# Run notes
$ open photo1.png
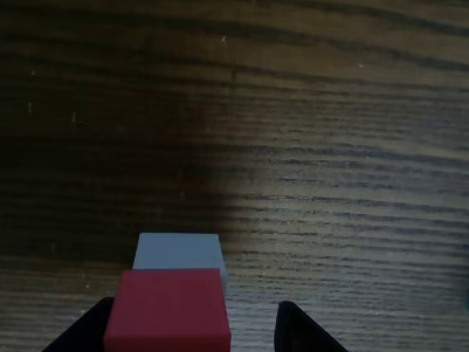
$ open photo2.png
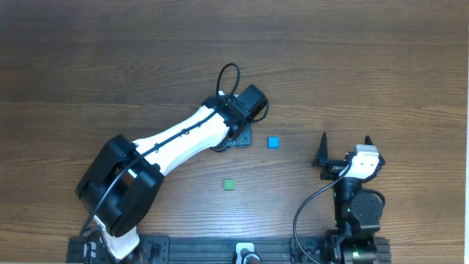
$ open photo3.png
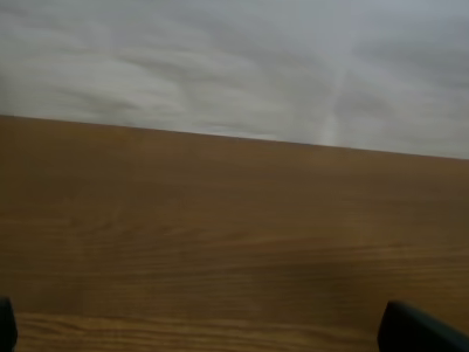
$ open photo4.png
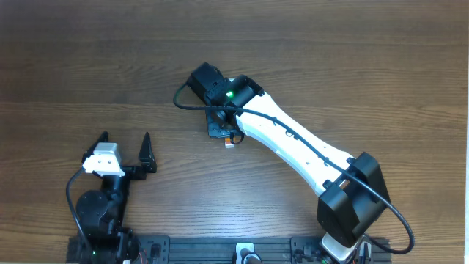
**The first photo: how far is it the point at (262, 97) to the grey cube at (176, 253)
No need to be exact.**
About 53 millimetres.

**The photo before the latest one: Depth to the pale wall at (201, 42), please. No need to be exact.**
About 568 millimetres.

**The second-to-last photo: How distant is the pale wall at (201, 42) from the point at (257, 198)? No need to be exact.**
About 254 millimetres.

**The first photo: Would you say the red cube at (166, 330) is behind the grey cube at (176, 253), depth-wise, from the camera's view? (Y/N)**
N.

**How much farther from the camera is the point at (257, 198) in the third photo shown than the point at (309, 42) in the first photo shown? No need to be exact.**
375 millimetres.

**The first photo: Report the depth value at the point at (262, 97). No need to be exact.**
About 116 millimetres.

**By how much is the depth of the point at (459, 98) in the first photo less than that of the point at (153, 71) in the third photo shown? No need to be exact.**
454 millimetres.

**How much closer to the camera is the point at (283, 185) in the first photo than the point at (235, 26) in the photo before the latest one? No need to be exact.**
438 millimetres.

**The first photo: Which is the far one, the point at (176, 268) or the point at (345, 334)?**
The point at (345, 334).

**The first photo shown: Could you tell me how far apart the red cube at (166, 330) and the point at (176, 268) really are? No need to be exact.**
About 22 millimetres.

